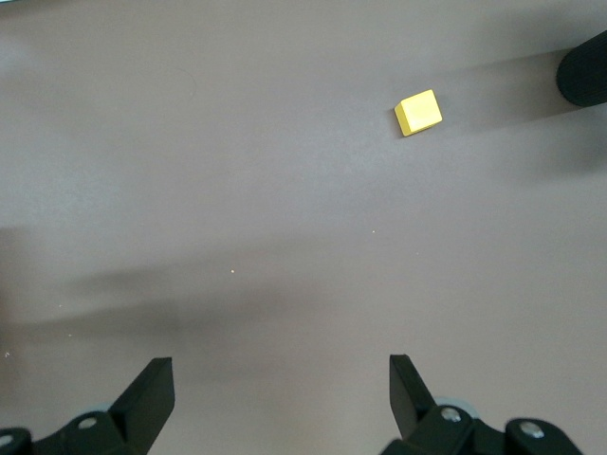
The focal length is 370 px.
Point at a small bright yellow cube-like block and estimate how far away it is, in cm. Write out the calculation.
Position in the image: (418, 113)
Edges: (398, 120), (437, 105)
Apparent size = √((437 - 398)² + (120 - 105)²) = 42 px
Real size ≈ 6.0 cm
Distance = focal length × real size / apparent size = 370 × 6.0 / 42 = 52.9 cm
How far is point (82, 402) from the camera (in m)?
0.659
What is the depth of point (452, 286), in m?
0.617
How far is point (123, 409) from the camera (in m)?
0.114
